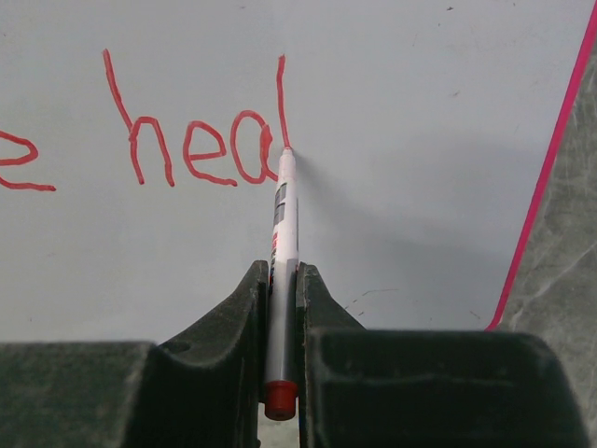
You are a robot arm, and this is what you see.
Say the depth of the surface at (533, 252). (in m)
0.374m.
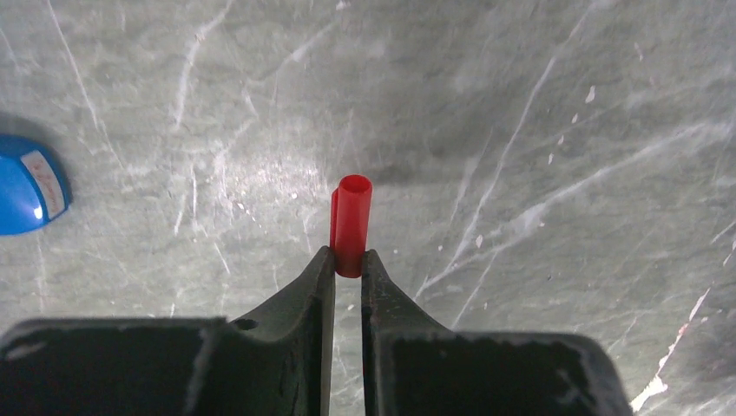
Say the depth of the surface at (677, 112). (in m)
0.160m.
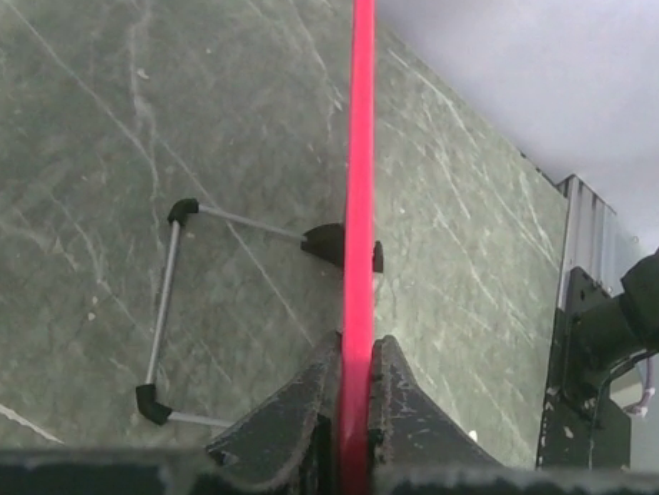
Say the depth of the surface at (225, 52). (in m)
0.553m.
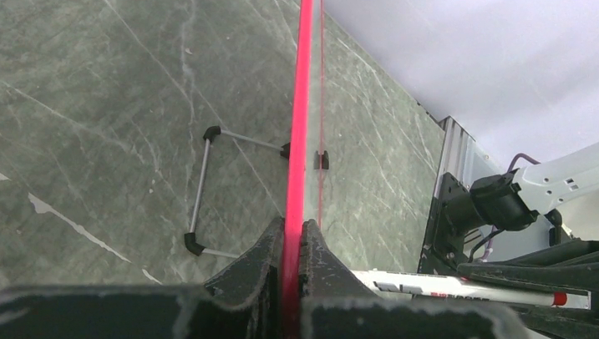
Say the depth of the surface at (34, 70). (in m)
0.357m.
